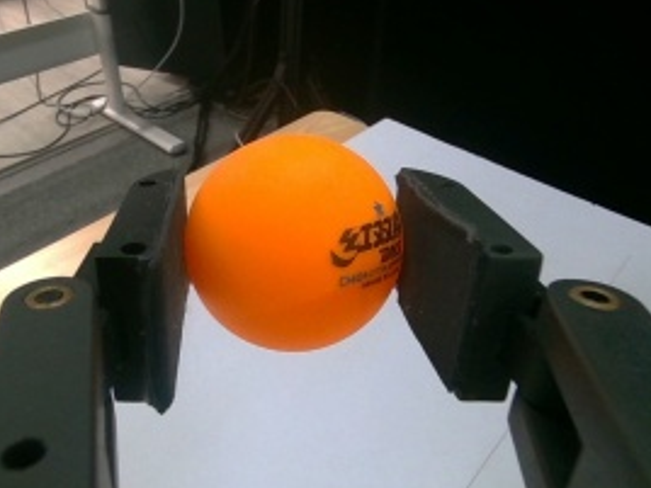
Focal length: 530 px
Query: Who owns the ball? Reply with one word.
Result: Unknown
Query: Depth of point (564,200) from the viewer? Answer in feet.
Result: 1.9 ft
Query: What depth does the camera see the ball at (295,244) at? Answer in feet.
Result: 0.3 ft
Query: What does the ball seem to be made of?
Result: Plastic
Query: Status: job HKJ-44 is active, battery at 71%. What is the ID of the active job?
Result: HKJ-44
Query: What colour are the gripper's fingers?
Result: Black
